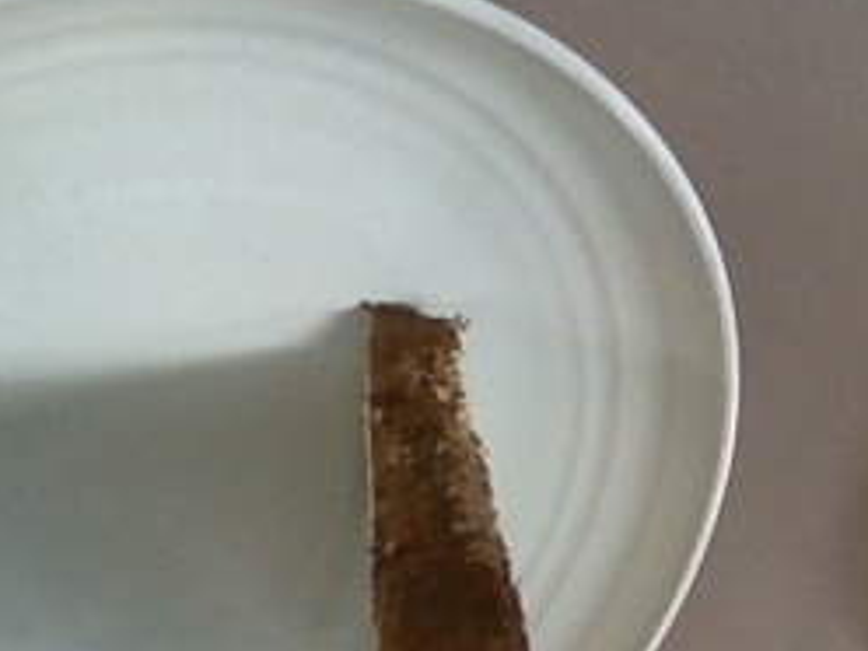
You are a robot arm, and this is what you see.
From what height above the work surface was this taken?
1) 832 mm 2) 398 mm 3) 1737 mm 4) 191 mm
4)
